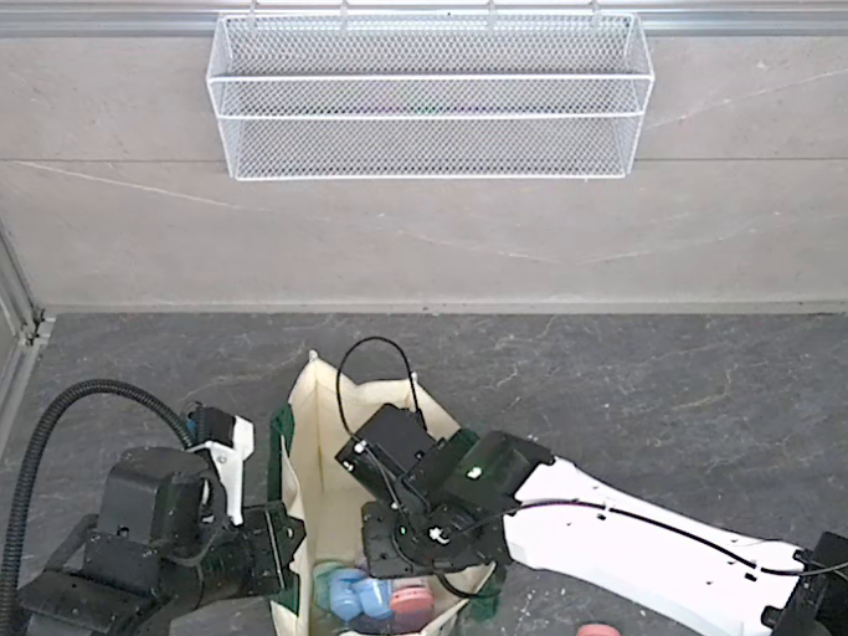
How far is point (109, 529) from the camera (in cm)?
57.6
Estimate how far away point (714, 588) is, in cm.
52.2
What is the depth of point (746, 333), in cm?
122.2
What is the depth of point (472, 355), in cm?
118.9
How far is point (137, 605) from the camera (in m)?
0.542
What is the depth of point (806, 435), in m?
1.107
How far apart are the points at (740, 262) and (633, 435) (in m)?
0.301
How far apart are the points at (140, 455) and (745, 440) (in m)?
0.777
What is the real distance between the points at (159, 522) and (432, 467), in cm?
20.0
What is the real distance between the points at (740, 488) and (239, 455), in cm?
62.4
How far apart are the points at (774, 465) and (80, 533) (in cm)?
80.8
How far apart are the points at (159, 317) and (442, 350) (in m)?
0.389
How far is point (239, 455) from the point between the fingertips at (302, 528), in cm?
11.0
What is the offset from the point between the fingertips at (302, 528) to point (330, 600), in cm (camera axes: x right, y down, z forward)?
1.3, 9.0, 11.9
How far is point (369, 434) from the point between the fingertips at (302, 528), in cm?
16.1
